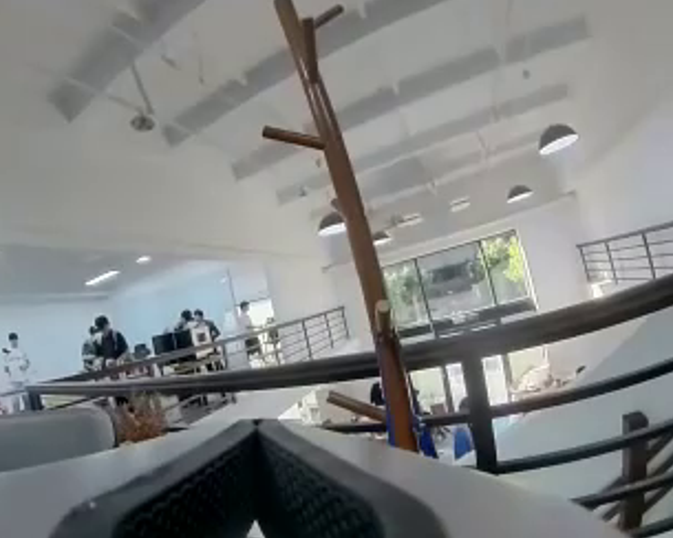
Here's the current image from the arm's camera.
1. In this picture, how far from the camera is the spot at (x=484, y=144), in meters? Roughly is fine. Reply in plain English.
The spot at (x=484, y=144) lies at roughly 5.63 meters from the camera.
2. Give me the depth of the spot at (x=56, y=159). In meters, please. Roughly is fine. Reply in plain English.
The camera sees the spot at (x=56, y=159) at a depth of 2.75 meters.
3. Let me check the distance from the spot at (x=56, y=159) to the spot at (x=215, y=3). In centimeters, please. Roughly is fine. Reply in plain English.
A string stretched from the spot at (x=56, y=159) to the spot at (x=215, y=3) would measure 241 centimeters.
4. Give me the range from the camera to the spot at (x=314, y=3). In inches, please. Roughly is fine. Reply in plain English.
The spot at (x=314, y=3) sits 104 inches from the camera.
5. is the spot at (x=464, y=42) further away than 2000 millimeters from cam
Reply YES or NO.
YES
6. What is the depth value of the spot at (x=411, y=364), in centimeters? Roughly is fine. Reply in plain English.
The spot at (x=411, y=364) appears at a camera distance of 99 centimeters.
